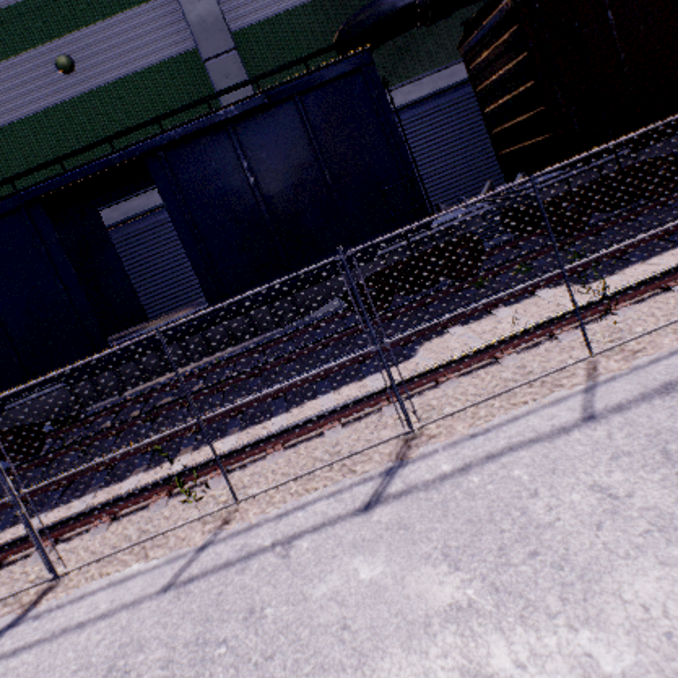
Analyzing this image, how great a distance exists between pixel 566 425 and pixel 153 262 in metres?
12.6

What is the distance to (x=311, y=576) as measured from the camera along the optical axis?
170 inches

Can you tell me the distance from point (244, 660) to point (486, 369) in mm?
4063

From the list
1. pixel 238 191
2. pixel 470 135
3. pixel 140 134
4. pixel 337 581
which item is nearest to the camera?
pixel 337 581

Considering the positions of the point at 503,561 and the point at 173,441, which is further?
the point at 173,441

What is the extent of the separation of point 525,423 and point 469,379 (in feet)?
4.17

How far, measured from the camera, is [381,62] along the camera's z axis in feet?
45.7

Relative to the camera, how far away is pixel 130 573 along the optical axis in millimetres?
5376

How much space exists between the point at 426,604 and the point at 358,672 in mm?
617

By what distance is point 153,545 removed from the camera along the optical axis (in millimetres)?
5682

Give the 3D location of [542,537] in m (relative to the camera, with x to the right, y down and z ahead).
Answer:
(1.45, 1.41, 3.92)

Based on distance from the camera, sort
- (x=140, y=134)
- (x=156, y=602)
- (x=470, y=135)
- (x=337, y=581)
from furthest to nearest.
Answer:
1. (x=470, y=135)
2. (x=140, y=134)
3. (x=156, y=602)
4. (x=337, y=581)

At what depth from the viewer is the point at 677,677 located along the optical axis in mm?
2902

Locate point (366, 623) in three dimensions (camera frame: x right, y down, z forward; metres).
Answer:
(0.18, 1.93, 3.73)

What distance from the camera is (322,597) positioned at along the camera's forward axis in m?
4.06

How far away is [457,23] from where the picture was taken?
548 inches

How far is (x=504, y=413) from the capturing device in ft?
18.1

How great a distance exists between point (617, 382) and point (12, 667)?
6.10 meters

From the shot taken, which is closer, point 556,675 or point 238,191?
point 556,675

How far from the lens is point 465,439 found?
5314 millimetres

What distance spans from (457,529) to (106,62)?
14.5 m

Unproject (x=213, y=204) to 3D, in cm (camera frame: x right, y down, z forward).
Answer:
(-232, -252, 936)

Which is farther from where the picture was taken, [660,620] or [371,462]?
[371,462]
